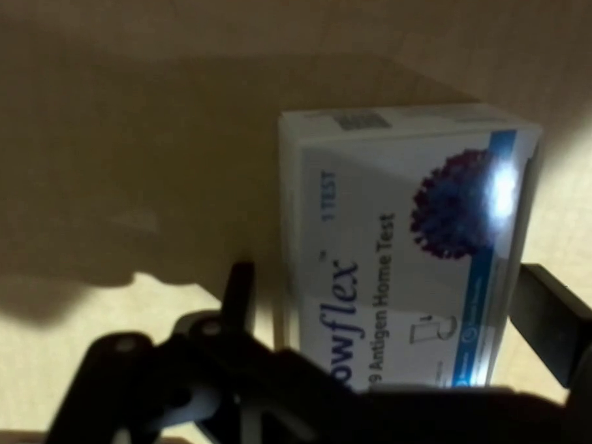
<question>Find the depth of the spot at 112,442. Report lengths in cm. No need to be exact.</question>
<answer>8 cm</answer>
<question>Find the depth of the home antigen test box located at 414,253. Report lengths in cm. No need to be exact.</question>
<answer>14 cm</answer>
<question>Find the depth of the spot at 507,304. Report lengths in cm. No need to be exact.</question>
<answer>15 cm</answer>
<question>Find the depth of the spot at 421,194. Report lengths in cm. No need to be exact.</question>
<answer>13 cm</answer>
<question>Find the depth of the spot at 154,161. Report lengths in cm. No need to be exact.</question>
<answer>14 cm</answer>
